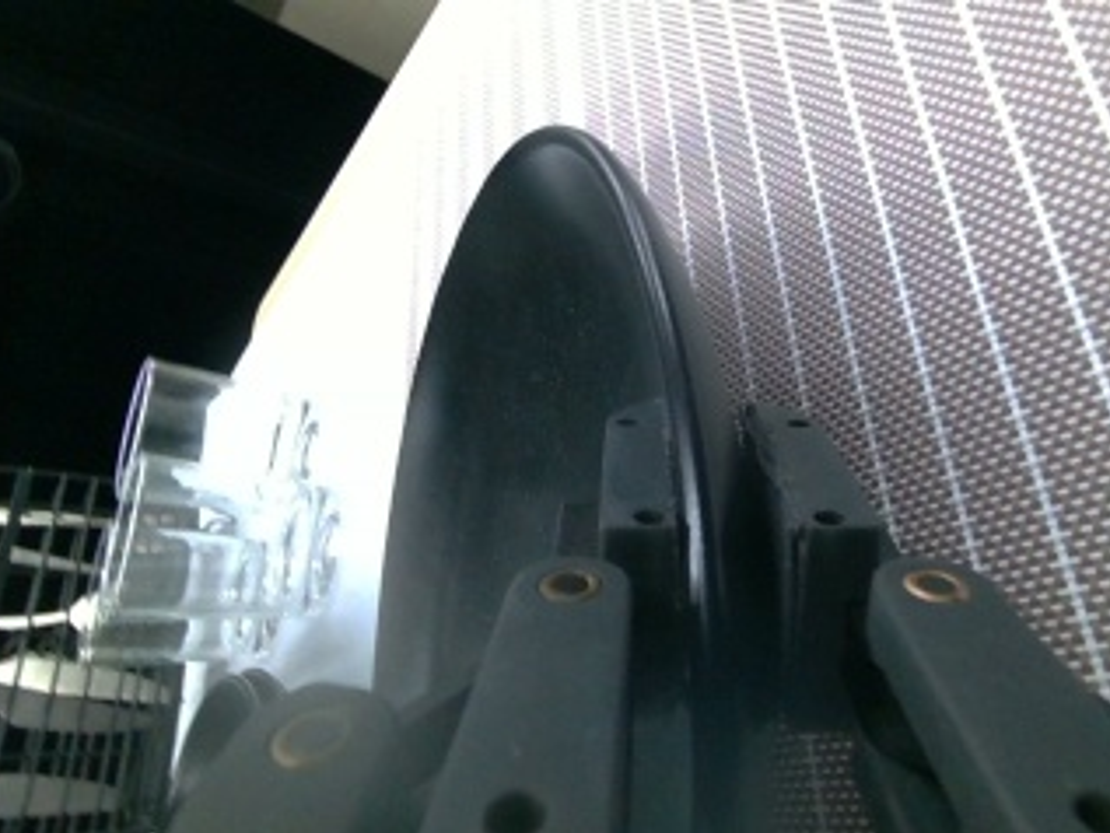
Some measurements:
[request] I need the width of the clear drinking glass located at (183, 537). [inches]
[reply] Roughly 3.8 inches.
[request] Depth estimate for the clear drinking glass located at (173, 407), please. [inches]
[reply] Roughly 14.6 inches.
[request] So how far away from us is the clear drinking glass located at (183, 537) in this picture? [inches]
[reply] Roughly 15.0 inches.
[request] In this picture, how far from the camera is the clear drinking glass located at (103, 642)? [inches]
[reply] Roughly 14.1 inches.
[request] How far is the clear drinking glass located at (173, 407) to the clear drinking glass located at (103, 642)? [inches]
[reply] Roughly 4.5 inches.
